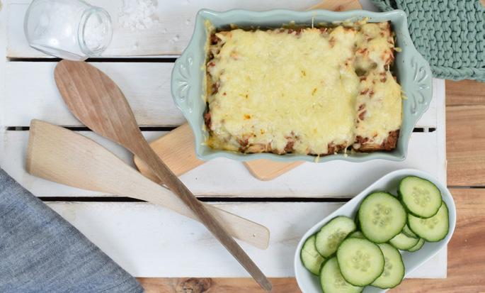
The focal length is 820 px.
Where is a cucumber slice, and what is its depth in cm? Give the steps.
Pixel: (381, 217)
Edge pixels: (380, 242), (381, 192)
Size in pixels = √((381 − 380)² + (242 − 192)²) = 50 px
Physical size ≈ 5.4 cm
Depth = focal length × physical size / size in pixels = 820 × 5.4 / 50 = 88.6 cm
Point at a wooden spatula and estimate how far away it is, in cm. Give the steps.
Pixel: (115, 177)
Edge pixels: (28, 141), (268, 239)
Size in pixels = √((268 − 28)² + (239 − 141)²) = 259 px
Physical size ≈ 28.6 cm
Depth = focal length × physical size / size in pixels = 820 × 28.6 / 259 = 90.5 cm
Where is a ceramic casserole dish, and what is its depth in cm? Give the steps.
Pixel: (197, 77)
Edge pixels: (173, 75), (430, 79)
Size in pixels = √((430 − 173)² + (79 − 75)²) = 257 px
Physical size ≈ 25.5 cm
Depth = focal length × physical size / size in pixels = 820 × 25.5 / 257 = 81.4 cm
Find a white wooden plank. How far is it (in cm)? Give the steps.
Pixel: (134, 86)
Edge pixels: (7, 90), (442, 104)
Size in pixels = √((442 − 7)² + (104 − 90)²) = 435 px
Physical size ≈ 48.7 cm
Depth = focal length × physical size / size in pixels = 820 × 48.7 / 435 = 91.8 cm
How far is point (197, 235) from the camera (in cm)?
92.1
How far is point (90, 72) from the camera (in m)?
0.89
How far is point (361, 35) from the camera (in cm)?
81.7
